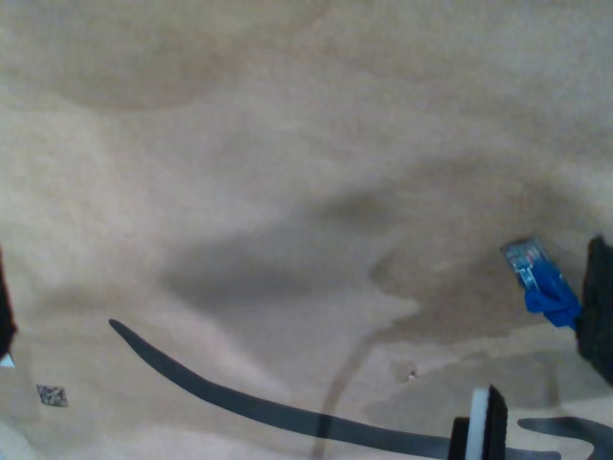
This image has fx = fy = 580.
<question>What's the depth of pixel (x=609, y=87) in this frame? Report lengths in millimeters.</question>
<answer>181</answer>
<question>I need the actual distance from pixel (x=70, y=279) to the blue boot at (x=535, y=277), not the on-screen one. Report lengths in millimeters.</question>
<answer>228</answer>
<question>Compared with pixel (x=538, y=369), is pixel (x=340, y=172) farther from the camera?</question>
<answer>no</answer>
<question>Need depth of pixel (x=63, y=157) from the camera. Report lengths in millimeters.</question>
<answer>258</answer>
<question>Compute the depth of the blue boot at (x=535, y=277) in camera coordinates. Report lengths in millimeters.</question>
<answer>229</answer>
<question>Quick check: how far is pixel (x=63, y=157) from pixel (x=154, y=107)? Report lengths in millimeters.</question>
<answer>57</answer>
<question>Need depth of pixel (x=383, y=241) from the camera. Report lengths in millimeters.</question>
<answer>242</answer>
<question>Relative to the camera, is pixel (x=70, y=279) nearer than pixel (x=154, y=107)?</question>
<answer>no</answer>
